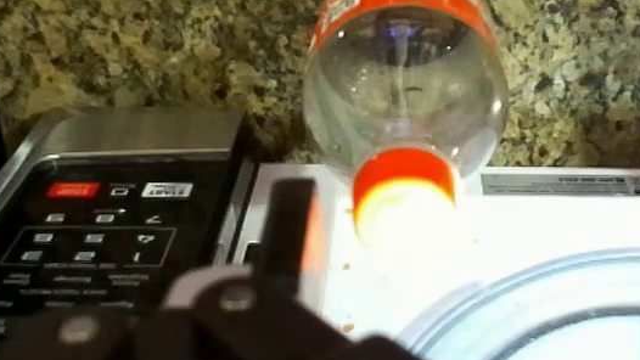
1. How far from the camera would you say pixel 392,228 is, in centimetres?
Estimated at 24.4 centimetres.
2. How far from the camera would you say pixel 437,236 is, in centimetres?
Estimated at 24.5 centimetres.
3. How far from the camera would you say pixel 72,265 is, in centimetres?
Estimated at 34.4 centimetres.
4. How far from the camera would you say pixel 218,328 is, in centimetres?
Estimated at 11.2 centimetres.
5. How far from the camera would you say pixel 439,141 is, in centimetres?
Estimated at 27.6 centimetres.
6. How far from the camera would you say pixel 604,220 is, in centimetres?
Estimated at 42.9 centimetres.
